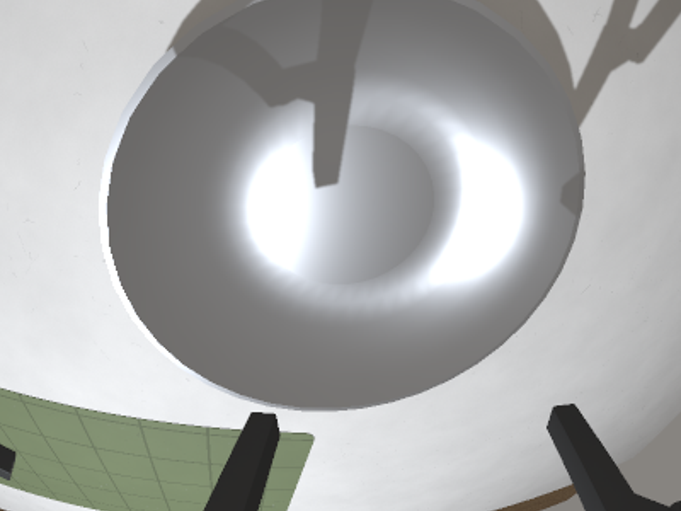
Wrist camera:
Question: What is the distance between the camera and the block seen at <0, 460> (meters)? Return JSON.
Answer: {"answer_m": 0.236}

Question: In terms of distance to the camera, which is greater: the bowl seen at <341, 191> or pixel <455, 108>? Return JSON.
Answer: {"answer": "bowl seen at <341, 191>"}

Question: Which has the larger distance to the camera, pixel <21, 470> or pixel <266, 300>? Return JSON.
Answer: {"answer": "pixel <21, 470>"}

